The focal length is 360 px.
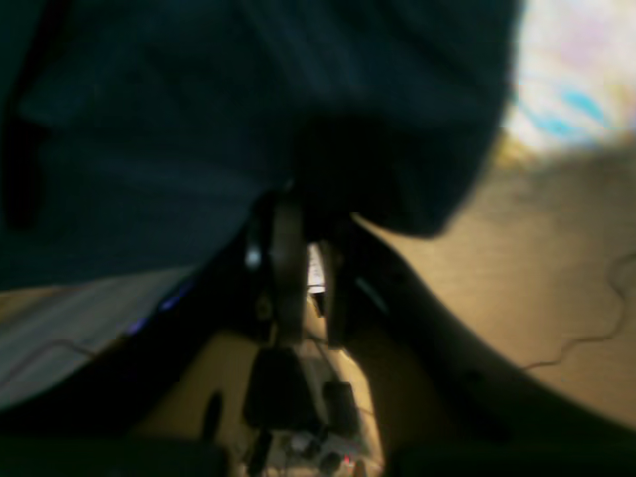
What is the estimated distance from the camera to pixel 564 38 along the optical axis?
8.8 cm

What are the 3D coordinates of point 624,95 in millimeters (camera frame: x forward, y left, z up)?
(89, -74, 35)

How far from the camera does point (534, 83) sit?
0.093 metres

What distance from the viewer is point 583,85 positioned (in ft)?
0.298

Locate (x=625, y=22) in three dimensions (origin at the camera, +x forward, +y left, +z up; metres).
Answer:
(0.083, -0.070, 0.049)

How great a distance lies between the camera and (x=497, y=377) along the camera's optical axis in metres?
0.056

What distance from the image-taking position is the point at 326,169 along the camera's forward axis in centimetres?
10.9

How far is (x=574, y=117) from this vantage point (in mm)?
94

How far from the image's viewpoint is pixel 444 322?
0.068 metres

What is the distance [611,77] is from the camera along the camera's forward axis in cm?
8.8

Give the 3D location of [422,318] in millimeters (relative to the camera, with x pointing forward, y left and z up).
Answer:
(68, -19, -15)

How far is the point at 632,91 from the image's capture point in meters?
0.088
